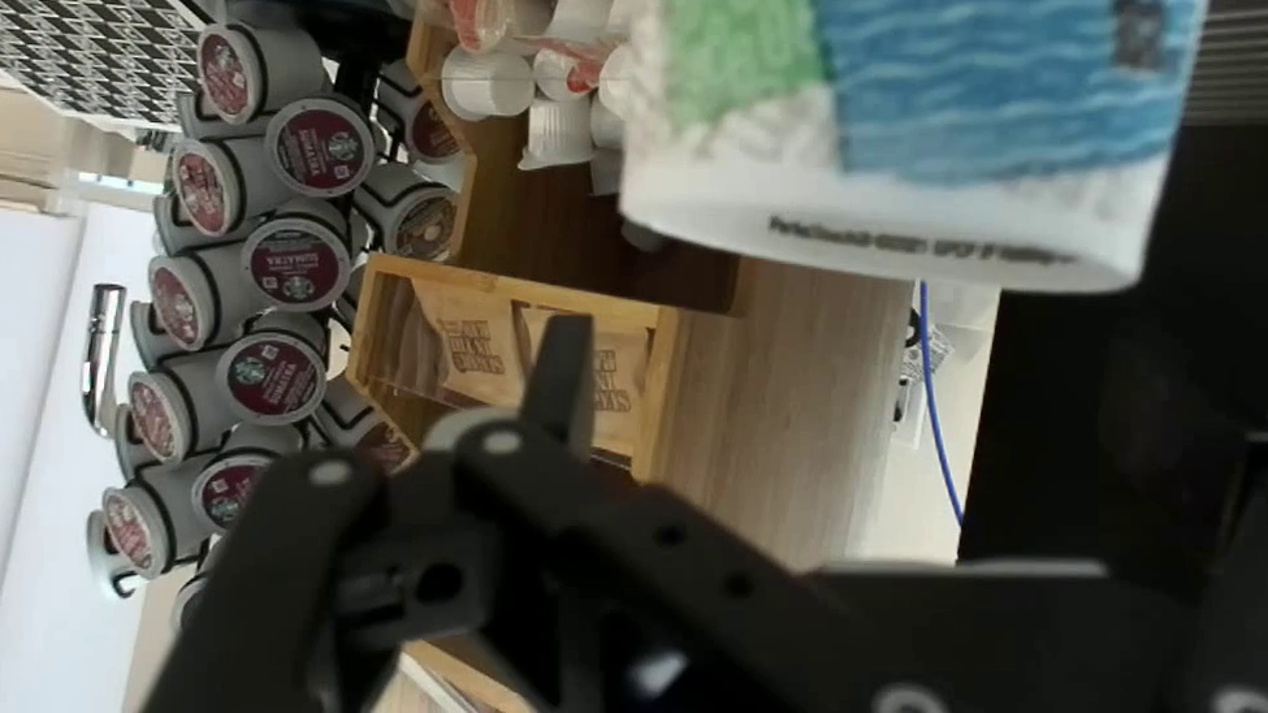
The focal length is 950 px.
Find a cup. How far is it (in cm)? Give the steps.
Pixel: (561, 119)
Endpoints: (555, 102), (555, 165)
Span in the image = 165 - 102 = 63 px
Physical span: about 2.8 cm
Distance = focal length * physical span / span in the image = 950 * 2.8 / 63 = 42.2 cm
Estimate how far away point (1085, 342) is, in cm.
33.2
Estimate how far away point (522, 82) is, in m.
0.42
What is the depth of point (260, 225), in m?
0.47
